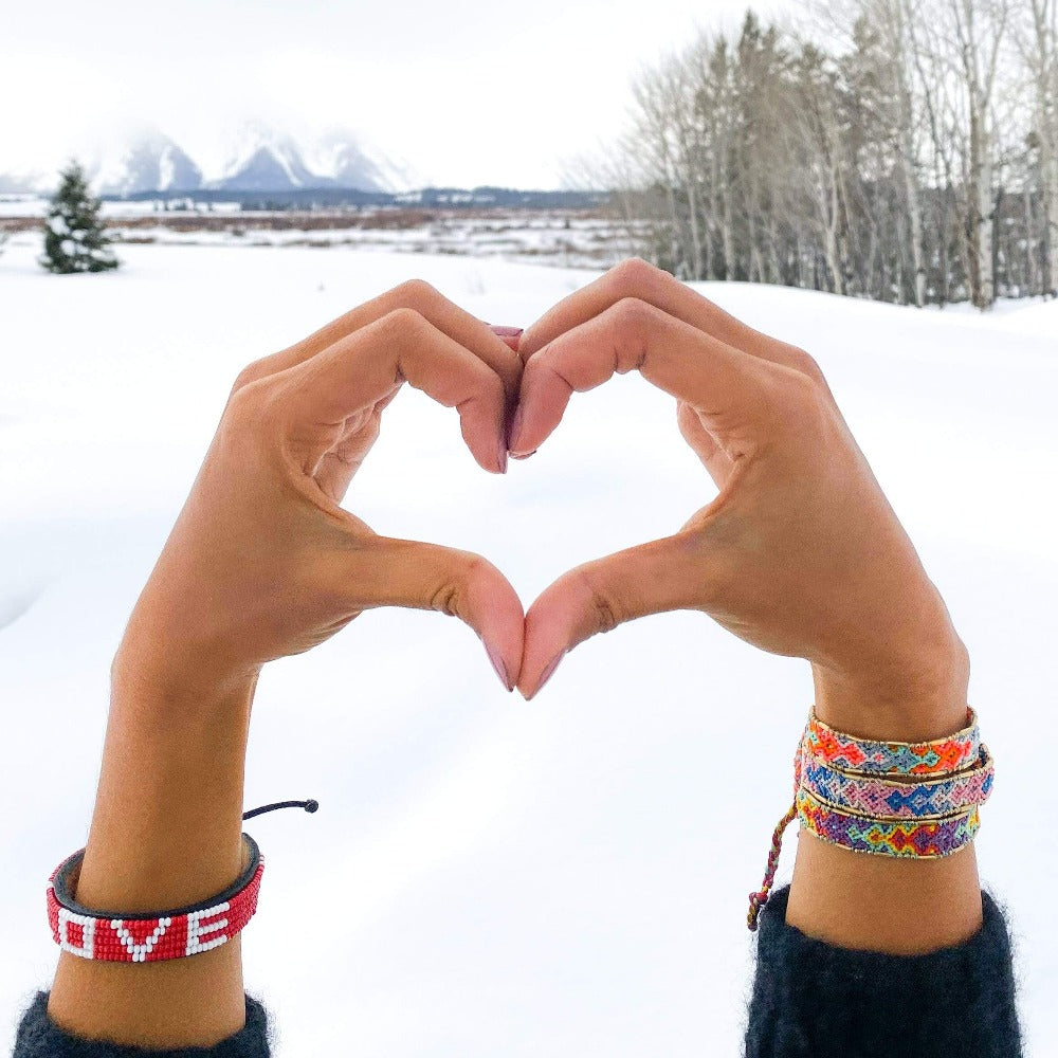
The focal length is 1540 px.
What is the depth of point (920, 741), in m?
0.470
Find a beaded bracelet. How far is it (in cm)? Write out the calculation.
Pixel: (157, 925)
Edge pixels: (53, 937), (317, 806)
Size in the image = sqrt((317 - 53)^2 + (937 - 806)^2) = 295 px
Real size: about 8.8 cm
Distance = focal length * real size / size in the image = 1540 * 8.8 / 295 = 45.9 cm
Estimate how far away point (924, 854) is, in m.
0.462
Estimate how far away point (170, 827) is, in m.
0.465
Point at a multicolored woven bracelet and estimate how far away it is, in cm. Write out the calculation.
Pixel: (885, 796)
Edge pixels: (779, 821), (992, 770)
Size in the image = sqrt((992 - 779)^2 + (821 - 770)^2) = 219 px
Real size: about 6.7 cm
Distance = focal length * real size / size in the image = 1540 * 6.7 / 219 = 47.1 cm
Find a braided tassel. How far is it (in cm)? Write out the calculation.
Pixel: (770, 870)
Edge pixels: (750, 930), (794, 804)
Size in the image = sqrt((794 - 750)^2 + (930 - 804)^2) = 133 px
Real size: about 4.4 cm
Distance = focal length * real size / size in the image = 1540 * 4.4 / 133 = 50.9 cm
